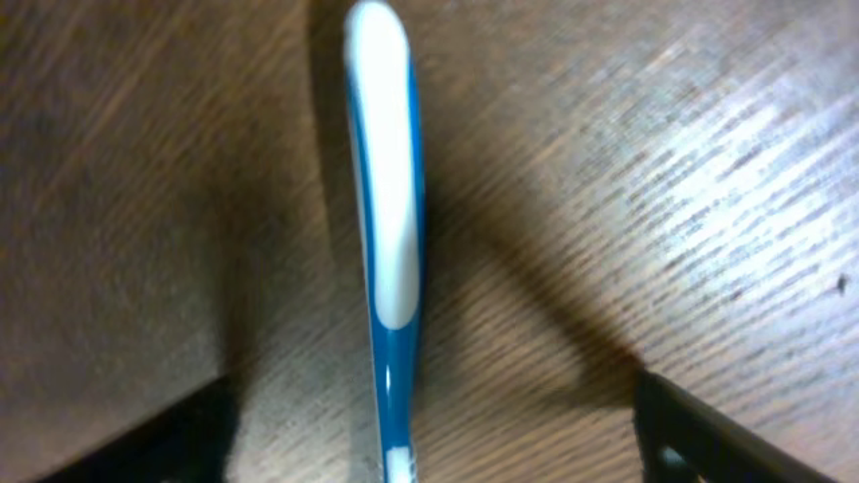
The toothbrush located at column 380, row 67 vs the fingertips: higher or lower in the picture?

In the picture, the toothbrush located at column 380, row 67 appears higher than the fingertips.

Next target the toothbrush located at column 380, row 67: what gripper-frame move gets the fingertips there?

I'd say 0.2 inches to the left, 2.7 inches up and 0.3 inches back.

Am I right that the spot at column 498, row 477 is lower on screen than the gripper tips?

Yes.

